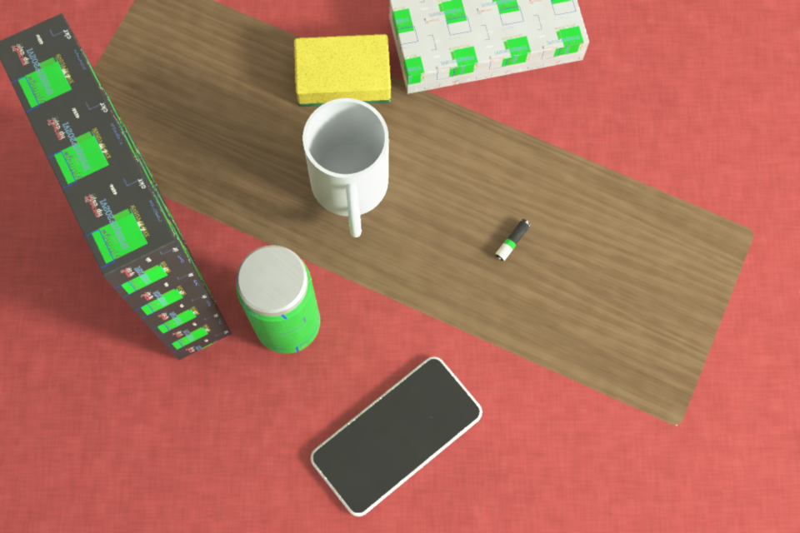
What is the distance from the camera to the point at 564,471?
0.985m

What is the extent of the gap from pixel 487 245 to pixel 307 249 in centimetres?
17.0

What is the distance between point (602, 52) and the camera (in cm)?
110.1

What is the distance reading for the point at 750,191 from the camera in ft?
3.485

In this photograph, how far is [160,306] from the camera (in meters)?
0.846

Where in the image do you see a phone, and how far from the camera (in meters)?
(396, 435), 0.984 meters

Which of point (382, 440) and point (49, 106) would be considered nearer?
point (49, 106)

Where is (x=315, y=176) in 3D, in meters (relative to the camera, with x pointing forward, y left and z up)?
(0.984, 0.075, 0.080)

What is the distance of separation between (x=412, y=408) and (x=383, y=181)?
208 mm

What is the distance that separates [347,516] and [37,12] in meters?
0.585

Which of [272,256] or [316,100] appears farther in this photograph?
[316,100]

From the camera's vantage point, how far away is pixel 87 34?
1.098m

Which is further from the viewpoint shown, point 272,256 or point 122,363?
point 122,363

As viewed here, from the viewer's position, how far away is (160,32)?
1100 mm

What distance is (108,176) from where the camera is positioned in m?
0.754

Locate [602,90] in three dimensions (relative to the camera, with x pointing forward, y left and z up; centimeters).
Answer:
(109.0, -19.9, 17.4)

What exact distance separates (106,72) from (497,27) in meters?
0.385

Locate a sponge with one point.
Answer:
(342, 69)

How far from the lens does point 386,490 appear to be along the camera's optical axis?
97.0cm
